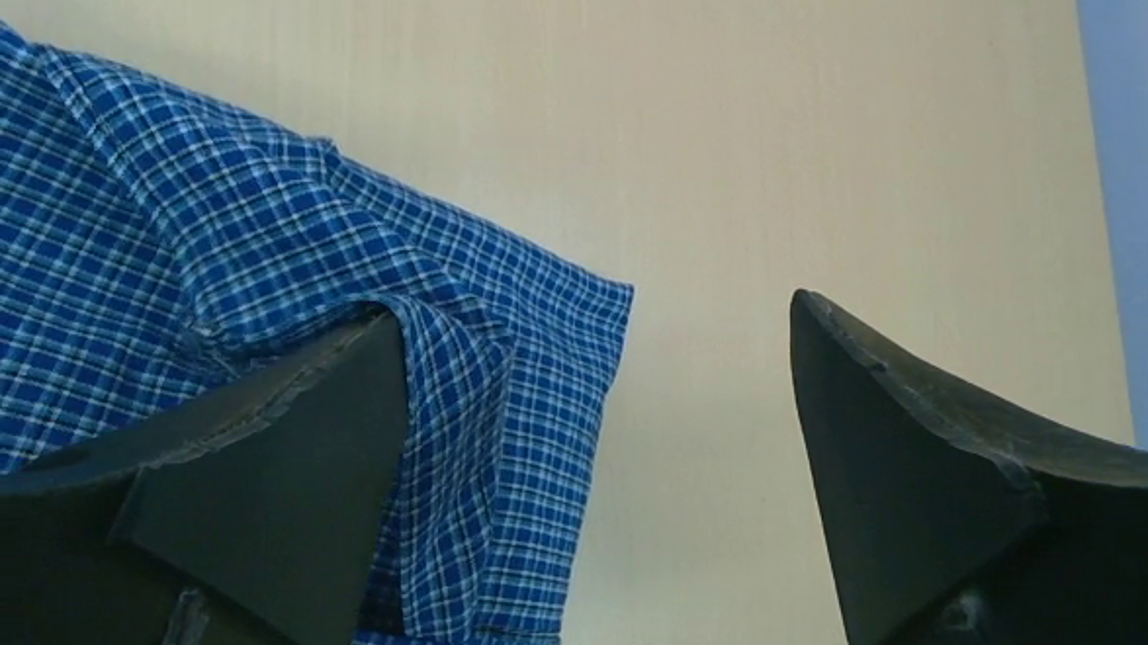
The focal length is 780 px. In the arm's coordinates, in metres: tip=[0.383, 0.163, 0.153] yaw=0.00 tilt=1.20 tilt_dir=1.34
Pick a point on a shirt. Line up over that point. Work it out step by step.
Shirt: at (184, 239)
Spot straight below the gripper: (487, 347)
Error right in the picture ≈ -0.074 m
Error up in the picture ≈ 0.024 m
Picture right, in the arm's axes = (cos(yaw), sin(yaw)) = (cos(0.00), sin(0.00)) = (1.000, 0.000)
Picture up, in the arm's axes = (-sin(yaw), cos(yaw)) = (0.000, 1.000)
Move = error right · picture right + error up · picture up = -0.074 · (1.000, 0.000) + 0.024 · (0.000, 1.000) = (-0.074, 0.024) m
New position = tip + move = (0.383, 0.163) + (-0.074, 0.024) = (0.309, 0.187) m
Distance to move = √((-0.074)² + 0.024²) = 0.078 m
Lined up before the move (within 0.02 m)? 0.078 ≥ 0.02, so no
